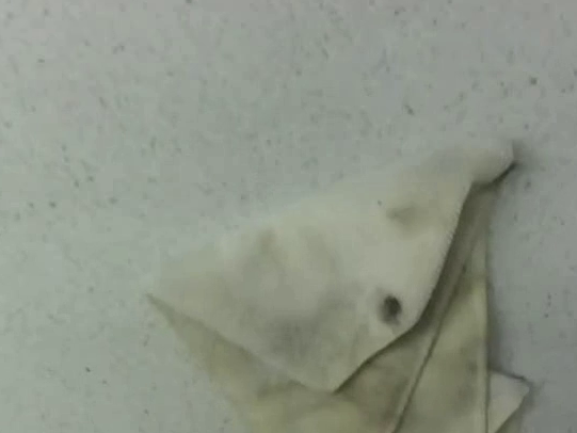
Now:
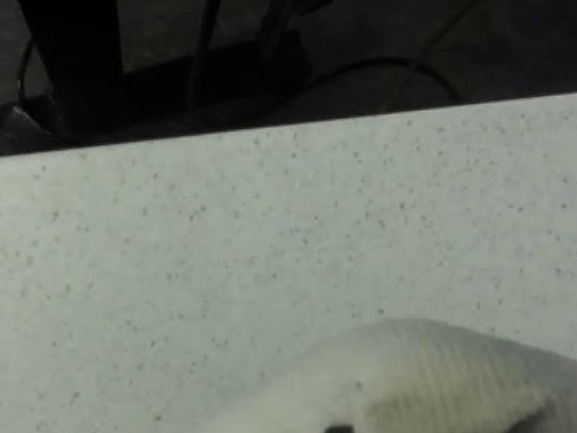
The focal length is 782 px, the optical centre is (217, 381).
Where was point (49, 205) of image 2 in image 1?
out of view
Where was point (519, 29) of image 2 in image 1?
out of view
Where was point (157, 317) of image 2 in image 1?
out of view
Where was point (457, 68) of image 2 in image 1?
out of view
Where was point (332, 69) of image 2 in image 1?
out of view
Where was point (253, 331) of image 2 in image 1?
out of view
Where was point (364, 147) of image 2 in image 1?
out of view
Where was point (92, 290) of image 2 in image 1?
out of view
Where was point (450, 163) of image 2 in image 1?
out of view
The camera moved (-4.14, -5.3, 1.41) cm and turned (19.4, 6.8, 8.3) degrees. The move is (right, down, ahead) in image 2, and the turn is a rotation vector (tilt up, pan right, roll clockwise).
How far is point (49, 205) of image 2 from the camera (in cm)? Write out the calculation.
Same point in image 1: out of view, so can't triangulate
Depth by eye ~ 30.6 cm
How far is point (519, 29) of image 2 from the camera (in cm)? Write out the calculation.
Same point in image 1: out of view, so can't triangulate
Depth by eye ~ 113.8 cm
